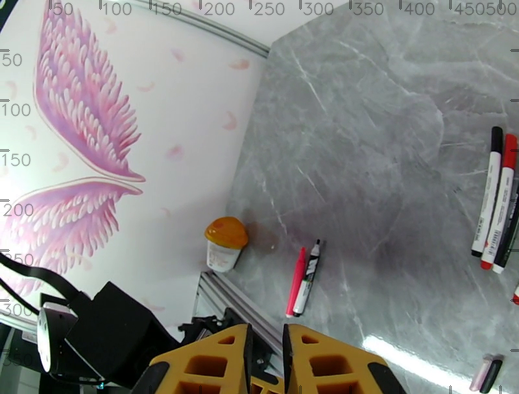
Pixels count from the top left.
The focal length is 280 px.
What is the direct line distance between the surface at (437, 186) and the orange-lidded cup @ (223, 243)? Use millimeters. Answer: 429
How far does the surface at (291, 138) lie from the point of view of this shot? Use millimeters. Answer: 562
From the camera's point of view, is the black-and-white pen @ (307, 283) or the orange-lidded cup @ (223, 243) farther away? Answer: orange-lidded cup
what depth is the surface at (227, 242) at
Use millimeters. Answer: 577
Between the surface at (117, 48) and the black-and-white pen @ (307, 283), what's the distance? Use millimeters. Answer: 758
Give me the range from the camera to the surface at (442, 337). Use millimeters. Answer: 226
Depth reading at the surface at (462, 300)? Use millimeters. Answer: 222
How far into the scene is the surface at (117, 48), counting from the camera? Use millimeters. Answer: 589
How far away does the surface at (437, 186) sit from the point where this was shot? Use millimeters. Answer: 282
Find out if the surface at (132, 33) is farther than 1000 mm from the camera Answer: no
